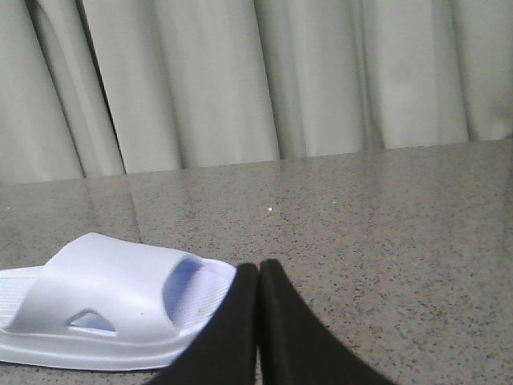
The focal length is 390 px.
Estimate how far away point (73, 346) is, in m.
0.240
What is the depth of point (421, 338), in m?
0.234
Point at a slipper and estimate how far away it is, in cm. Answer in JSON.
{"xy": [113, 304], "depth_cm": 23.5}
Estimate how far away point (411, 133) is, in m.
0.614
